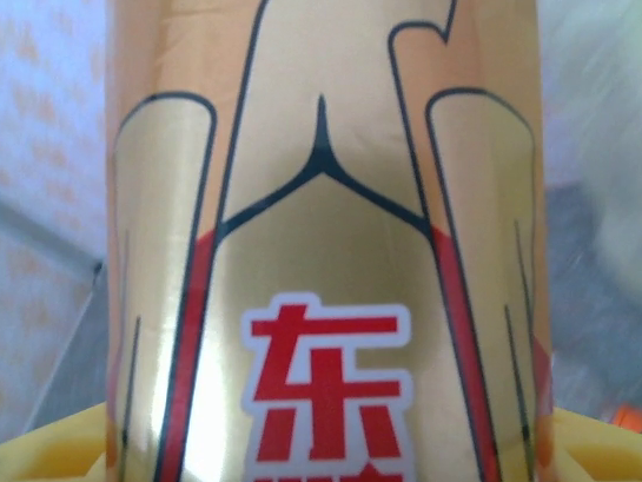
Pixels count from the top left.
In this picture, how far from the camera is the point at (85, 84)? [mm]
489

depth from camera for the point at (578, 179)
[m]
0.453

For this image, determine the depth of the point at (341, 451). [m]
0.053

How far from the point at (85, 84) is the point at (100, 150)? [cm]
11.2

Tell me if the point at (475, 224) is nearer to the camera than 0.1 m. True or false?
True

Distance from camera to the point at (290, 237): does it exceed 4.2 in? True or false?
False

